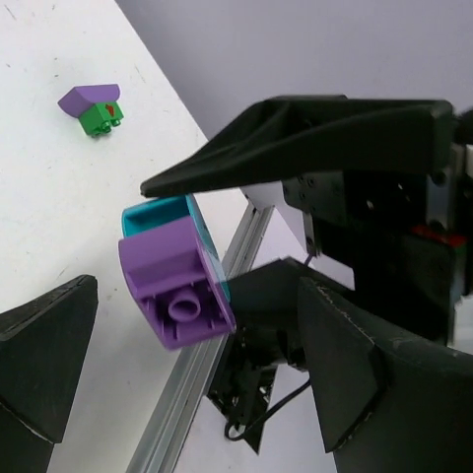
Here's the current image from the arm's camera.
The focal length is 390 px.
- Which direction, left or right, should a viewer glance to move from the green brick at pixel [97, 120] over to the purple brick at pixel [175, 290] in this picture?
- right
- Suppose a detector swapped the horizontal pixel positions of the purple brick at pixel [175, 290] and the green brick at pixel [97, 120], with x growing rightward. Would the x-value it gives the green brick at pixel [97, 120] be too large or too small?
- too large
- If the green brick at pixel [97, 120] and the purple brick at pixel [175, 290] were towed in a line straight toward the camera, would the green brick at pixel [97, 120] be in front?
- no
